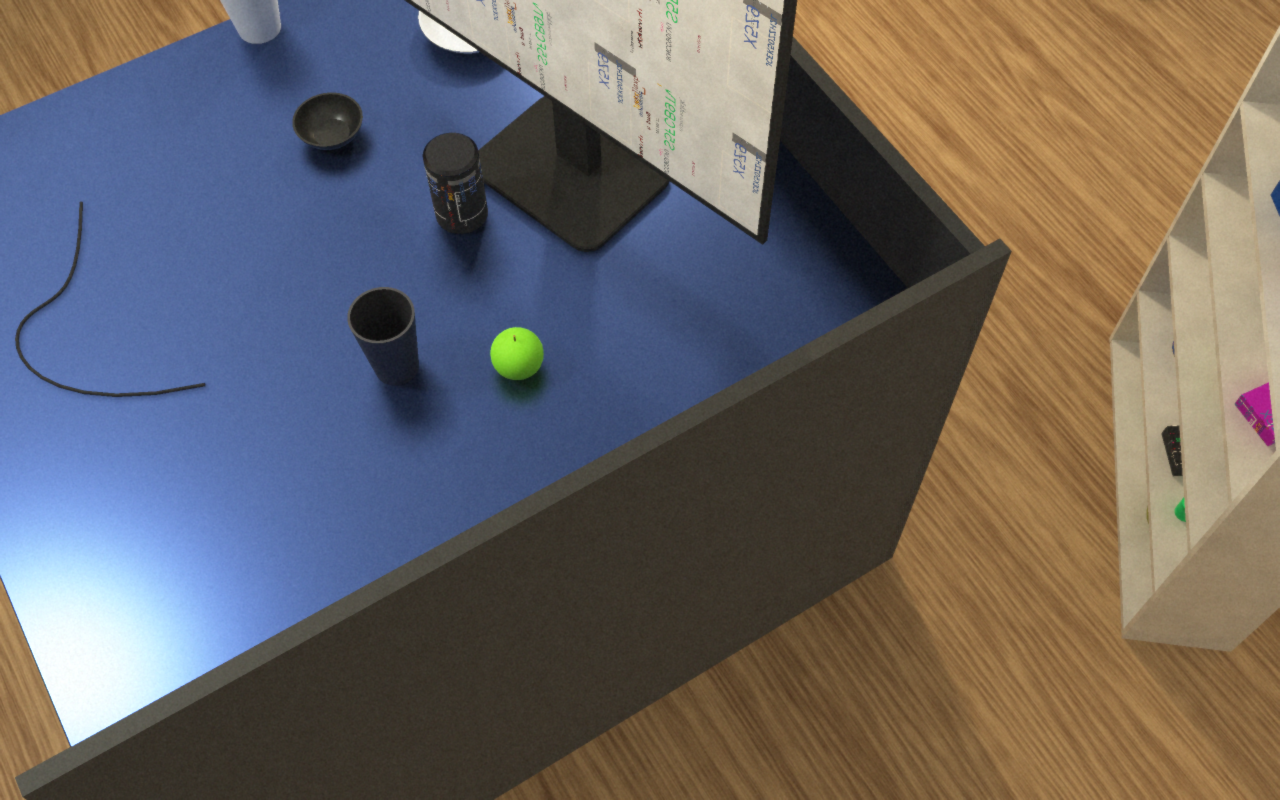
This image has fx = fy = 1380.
pixel 459,208 → the bowl at 327,120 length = 0.27 meters
distance between the monitor at 637,94 and the cup at 385,323 = 0.39 meters
sensor-to-monitor at 637,94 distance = 1.52 meters
pixel 325,335 to pixel 413,329 straight line = 0.16 meters
